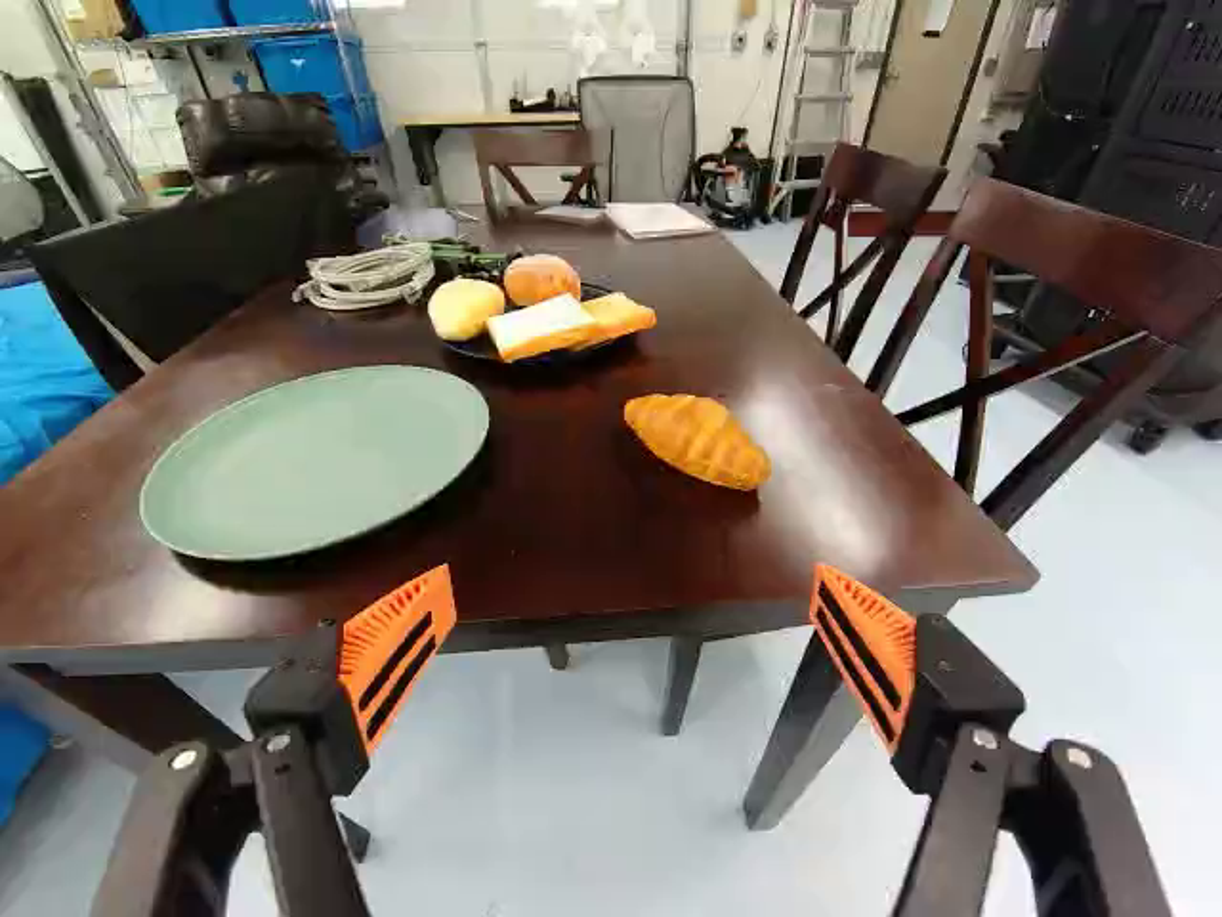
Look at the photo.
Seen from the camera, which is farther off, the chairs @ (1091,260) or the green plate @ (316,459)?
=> the chairs
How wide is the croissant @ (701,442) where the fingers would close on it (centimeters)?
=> 6.6 cm
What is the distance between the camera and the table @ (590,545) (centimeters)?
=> 31.4 cm
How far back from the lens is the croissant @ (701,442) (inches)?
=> 13.8 in
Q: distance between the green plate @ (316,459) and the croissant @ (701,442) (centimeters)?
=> 31.4 cm
